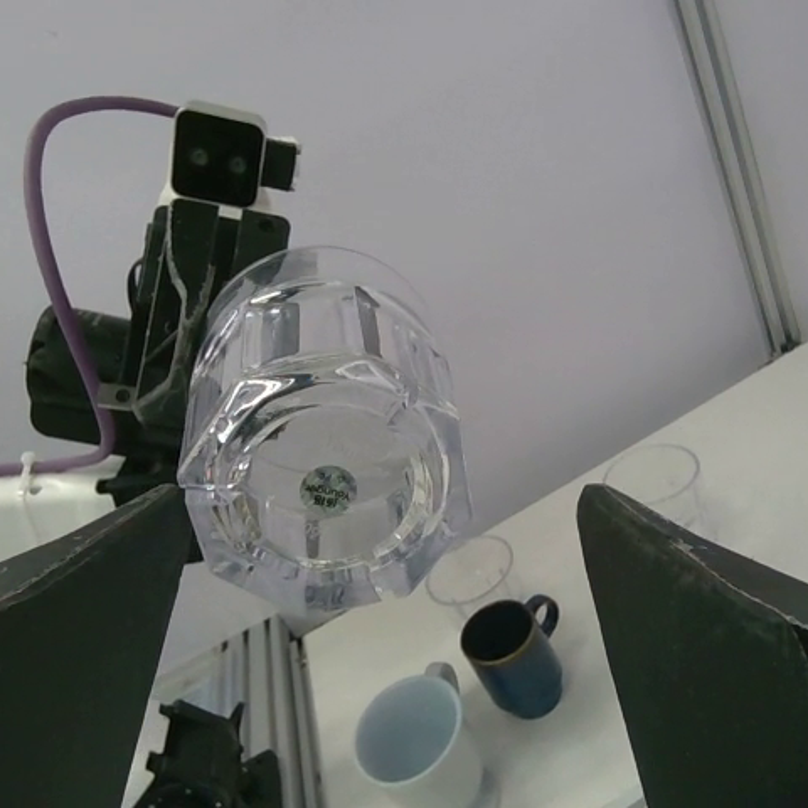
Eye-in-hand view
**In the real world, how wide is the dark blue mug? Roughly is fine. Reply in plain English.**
It's about 7 cm across.

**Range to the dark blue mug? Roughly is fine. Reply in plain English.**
Approximately 54 cm.

